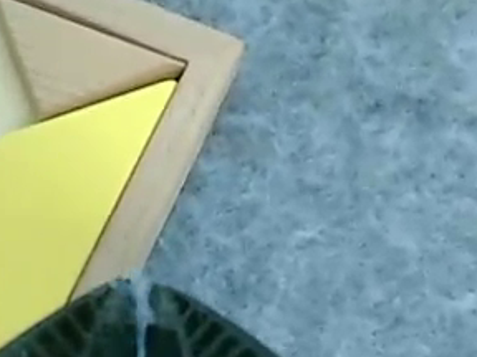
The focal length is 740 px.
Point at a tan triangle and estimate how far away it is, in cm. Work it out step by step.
Pixel: (77, 66)
Endpoints: (60, 113), (91, 29)
Span in the image = √((91 - 60)² + (113 - 29)²) = 90 px
Real span ≈ 2.1 cm
Depth = focal length × real span / span in the image = 740 × 2.1 / 90 = 17.3 cm
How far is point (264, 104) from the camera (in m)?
0.172
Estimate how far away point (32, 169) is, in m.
0.158
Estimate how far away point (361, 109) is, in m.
0.171
